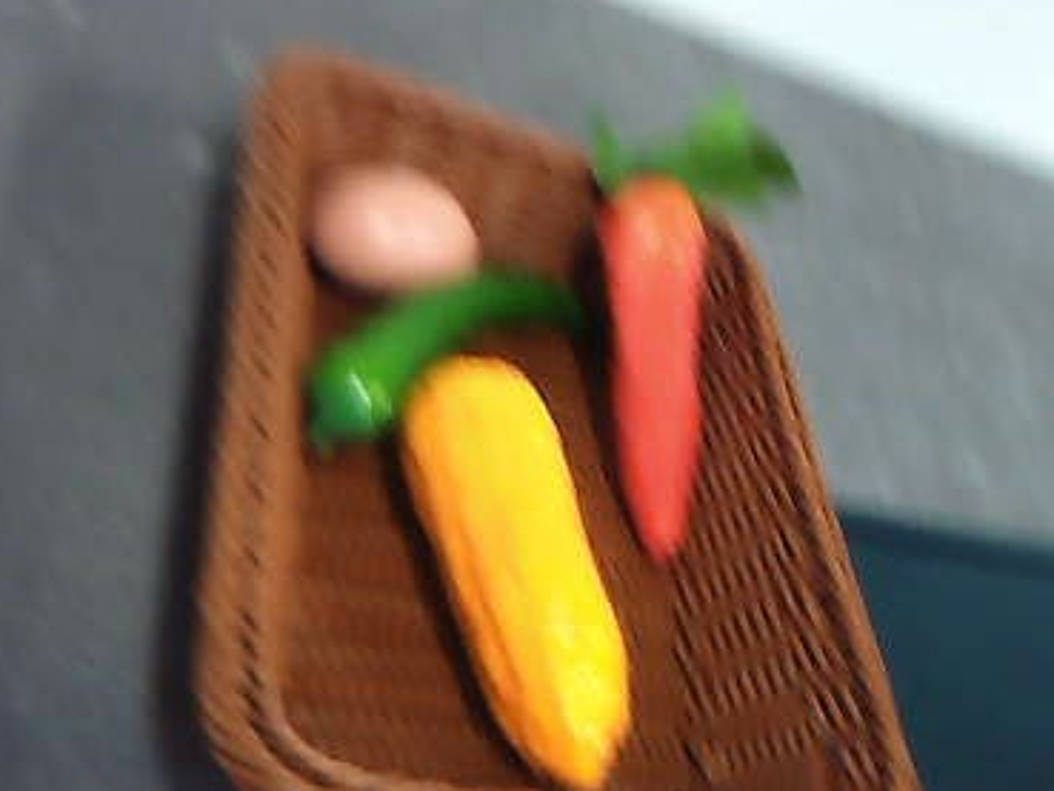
(1) Does the red-orange carrot measure less than 10 mm in width? Write 1 for yes and 0 for no.
Solution: 0
(2) If the corn seen at 512,563 had to go to where the red-orange carrot seen at 655,355 is, what would the move be in the camera's left/right, up/down and forward/back directions? I need it in millimeters. Roughly is fine.
Solution: Right by 40 mm, then up by 73 mm, then forward by 101 mm
